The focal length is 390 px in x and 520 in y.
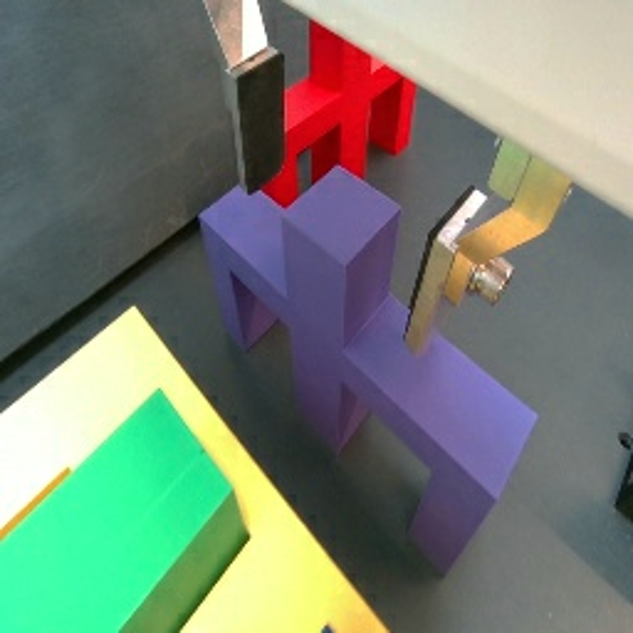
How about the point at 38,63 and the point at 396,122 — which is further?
the point at 396,122

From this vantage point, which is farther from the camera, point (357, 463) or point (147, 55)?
point (147, 55)

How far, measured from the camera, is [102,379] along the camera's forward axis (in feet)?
0.516

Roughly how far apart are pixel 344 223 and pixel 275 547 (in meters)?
0.083

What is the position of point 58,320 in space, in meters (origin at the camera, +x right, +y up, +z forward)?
(-0.162, 0.000, 0.248)

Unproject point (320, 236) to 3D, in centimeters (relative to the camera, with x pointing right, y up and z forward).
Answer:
(0.4, 2.1, 12.9)

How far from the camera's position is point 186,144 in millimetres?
278

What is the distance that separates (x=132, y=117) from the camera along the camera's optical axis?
259 millimetres

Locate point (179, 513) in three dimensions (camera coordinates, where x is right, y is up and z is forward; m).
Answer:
(-0.035, -0.039, 0.103)

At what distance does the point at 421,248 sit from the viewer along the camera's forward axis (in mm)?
274

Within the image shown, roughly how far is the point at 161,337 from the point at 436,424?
0.569 feet

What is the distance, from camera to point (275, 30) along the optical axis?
0.322 meters

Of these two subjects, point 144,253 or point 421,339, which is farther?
point 144,253

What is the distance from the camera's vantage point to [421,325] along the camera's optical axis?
5.39 inches

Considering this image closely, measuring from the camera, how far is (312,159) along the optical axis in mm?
298

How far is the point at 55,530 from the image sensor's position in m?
0.101

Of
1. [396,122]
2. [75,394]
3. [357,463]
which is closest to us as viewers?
[75,394]

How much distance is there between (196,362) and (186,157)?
11.9 centimetres

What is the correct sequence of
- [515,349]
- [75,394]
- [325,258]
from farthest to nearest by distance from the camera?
[515,349] → [75,394] → [325,258]

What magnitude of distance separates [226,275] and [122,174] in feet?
0.372

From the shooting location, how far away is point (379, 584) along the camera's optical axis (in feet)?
0.549

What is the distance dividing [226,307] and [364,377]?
105mm

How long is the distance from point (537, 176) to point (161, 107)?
0.254 meters
